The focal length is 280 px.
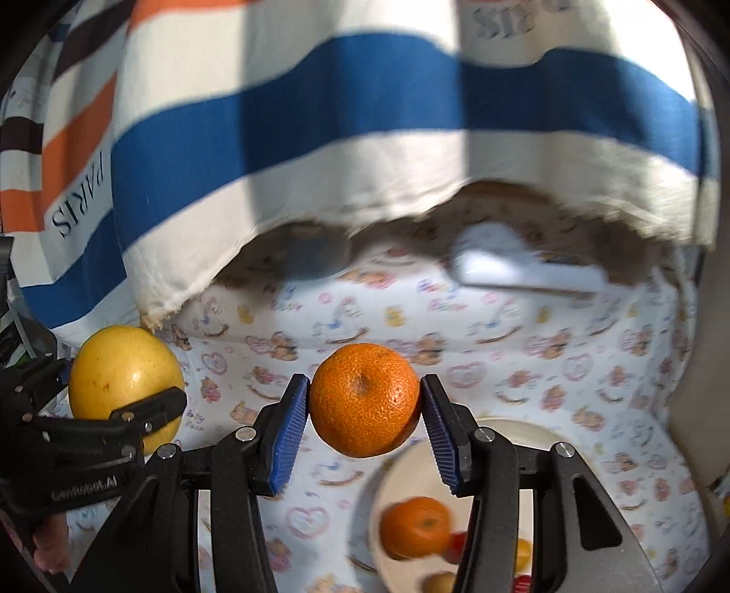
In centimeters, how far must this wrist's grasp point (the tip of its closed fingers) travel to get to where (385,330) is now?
10.4

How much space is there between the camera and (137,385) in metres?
0.106

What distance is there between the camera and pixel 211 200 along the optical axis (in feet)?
0.456

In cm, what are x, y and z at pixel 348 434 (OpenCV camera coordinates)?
(-0.6, 4.8, 9.8)

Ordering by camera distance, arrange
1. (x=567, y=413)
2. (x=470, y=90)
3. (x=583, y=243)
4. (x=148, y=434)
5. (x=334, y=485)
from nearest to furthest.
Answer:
1. (x=148, y=434)
2. (x=470, y=90)
3. (x=334, y=485)
4. (x=567, y=413)
5. (x=583, y=243)

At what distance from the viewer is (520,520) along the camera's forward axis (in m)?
0.147

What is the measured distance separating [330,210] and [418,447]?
7.51 inches

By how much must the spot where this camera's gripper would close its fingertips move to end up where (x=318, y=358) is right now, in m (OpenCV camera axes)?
(-0.045, 0.011, 0.127)

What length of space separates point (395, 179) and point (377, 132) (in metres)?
0.026

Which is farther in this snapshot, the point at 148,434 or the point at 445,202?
the point at 445,202

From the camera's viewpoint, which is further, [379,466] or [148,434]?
[379,466]

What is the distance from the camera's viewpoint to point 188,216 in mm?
126

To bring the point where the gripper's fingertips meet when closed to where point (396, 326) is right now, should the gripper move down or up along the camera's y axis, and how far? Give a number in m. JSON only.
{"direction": "up", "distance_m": 0.021}

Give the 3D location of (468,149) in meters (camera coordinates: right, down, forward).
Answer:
(0.083, -0.127, 0.189)

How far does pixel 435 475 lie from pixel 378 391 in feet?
0.510

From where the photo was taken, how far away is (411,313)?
22.1 centimetres

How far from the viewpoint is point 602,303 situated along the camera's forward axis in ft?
0.651

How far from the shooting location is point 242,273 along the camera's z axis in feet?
0.813

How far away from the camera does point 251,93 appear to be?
132mm

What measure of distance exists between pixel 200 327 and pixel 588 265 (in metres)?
0.369

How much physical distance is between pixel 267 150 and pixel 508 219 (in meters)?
0.273

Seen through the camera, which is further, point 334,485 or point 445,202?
point 445,202

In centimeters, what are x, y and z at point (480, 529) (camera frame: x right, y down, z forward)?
(2.4, 4.7, 4.2)

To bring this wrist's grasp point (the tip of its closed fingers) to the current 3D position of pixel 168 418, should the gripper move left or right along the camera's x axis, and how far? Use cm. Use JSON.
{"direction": "left", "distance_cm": 10.7}

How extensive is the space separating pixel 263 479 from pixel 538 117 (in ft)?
0.883

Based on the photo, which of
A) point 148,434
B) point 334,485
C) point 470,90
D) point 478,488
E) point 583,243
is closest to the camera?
point 478,488

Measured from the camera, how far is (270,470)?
0.210 ft
